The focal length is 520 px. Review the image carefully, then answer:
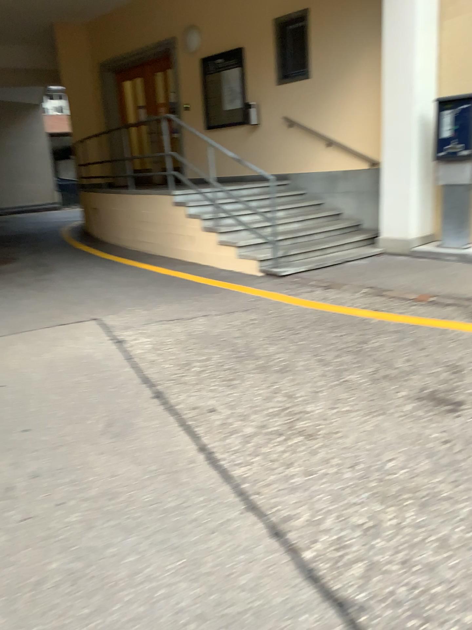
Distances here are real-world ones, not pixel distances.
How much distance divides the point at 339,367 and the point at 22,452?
1.96m

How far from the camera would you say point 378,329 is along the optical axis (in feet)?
13.2

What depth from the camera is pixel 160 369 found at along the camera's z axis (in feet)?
11.4

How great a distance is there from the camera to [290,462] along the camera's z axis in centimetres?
242

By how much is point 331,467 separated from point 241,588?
773mm

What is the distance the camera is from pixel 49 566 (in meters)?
1.89

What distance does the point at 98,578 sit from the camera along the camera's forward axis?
1819mm

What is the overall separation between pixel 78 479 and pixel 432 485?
61.4 inches

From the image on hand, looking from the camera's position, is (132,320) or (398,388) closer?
(398,388)

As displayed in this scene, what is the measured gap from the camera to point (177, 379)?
331cm

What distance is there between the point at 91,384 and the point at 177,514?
4.59 ft

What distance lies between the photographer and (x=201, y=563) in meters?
1.86

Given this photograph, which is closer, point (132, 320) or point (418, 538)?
point (418, 538)

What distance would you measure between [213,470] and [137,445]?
450 millimetres

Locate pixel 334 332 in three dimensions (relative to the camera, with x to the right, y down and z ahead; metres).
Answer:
(0.77, 0.19, 4.03)

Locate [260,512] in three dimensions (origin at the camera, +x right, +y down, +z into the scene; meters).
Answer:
(0.10, 0.82, 2.11)

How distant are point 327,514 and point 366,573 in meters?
0.31

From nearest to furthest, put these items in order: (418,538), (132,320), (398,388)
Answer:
(418,538)
(398,388)
(132,320)

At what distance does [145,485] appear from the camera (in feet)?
7.56

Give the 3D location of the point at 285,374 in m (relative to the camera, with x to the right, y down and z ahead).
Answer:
(0.32, 0.42, 3.34)

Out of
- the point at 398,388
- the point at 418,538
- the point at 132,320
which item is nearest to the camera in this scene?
the point at 418,538

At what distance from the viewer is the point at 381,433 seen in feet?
8.62
